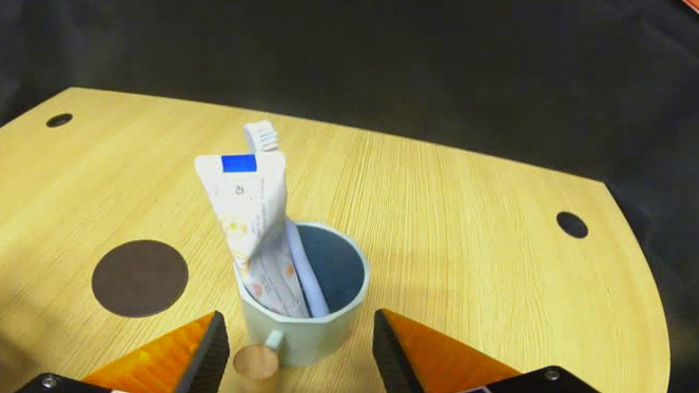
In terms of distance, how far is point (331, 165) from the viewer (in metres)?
0.442

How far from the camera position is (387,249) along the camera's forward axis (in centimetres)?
34.5

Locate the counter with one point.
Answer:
[461, 207]

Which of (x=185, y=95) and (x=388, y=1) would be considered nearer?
(x=388, y=1)

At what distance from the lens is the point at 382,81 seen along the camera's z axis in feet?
1.415

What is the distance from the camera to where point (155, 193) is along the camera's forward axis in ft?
1.173

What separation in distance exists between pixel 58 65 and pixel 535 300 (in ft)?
3.046

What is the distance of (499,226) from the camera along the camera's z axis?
1.280ft

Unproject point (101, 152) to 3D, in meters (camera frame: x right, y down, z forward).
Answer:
(-0.364, -0.069, 0.397)

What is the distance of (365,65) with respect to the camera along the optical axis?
41.6 cm

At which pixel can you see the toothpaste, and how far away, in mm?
(253, 227), 138 mm

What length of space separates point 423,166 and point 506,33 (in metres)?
0.233

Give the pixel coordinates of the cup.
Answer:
(306, 309)

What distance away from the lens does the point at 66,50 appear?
438mm

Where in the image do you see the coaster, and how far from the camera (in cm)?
(139, 277), 26.4 cm

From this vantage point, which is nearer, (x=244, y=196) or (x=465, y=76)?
(x=244, y=196)

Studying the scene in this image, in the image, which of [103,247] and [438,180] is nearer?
[103,247]

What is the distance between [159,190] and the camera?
1.191 feet

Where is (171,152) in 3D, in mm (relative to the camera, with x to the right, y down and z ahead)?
(-248, -68, 420)

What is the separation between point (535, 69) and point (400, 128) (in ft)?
0.736

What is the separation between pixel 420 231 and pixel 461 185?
117 millimetres

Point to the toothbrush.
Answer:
(263, 136)
